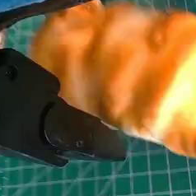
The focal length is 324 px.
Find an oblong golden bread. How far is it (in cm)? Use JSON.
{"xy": [161, 84], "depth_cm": 12.2}
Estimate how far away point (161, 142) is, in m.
0.128
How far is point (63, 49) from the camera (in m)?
0.148
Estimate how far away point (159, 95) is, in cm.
12.1
